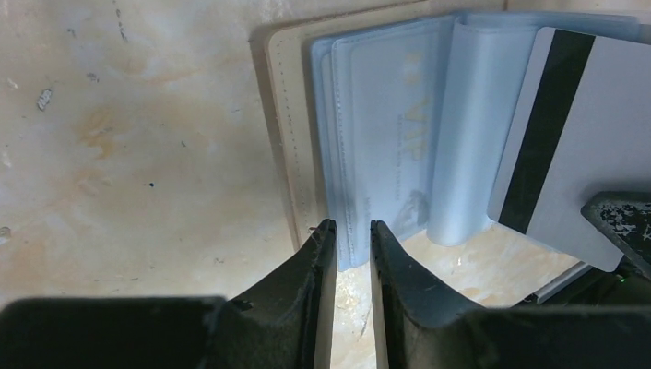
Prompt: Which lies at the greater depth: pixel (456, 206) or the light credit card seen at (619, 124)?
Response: pixel (456, 206)

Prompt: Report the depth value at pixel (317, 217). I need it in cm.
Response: approx. 16.5 cm

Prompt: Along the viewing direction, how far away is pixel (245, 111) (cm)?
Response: approx. 13.5 cm

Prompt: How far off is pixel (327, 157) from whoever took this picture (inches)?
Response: approx. 5.8 in

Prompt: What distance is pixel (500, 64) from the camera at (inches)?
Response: approx. 5.5 in

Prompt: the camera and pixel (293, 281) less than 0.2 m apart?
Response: yes

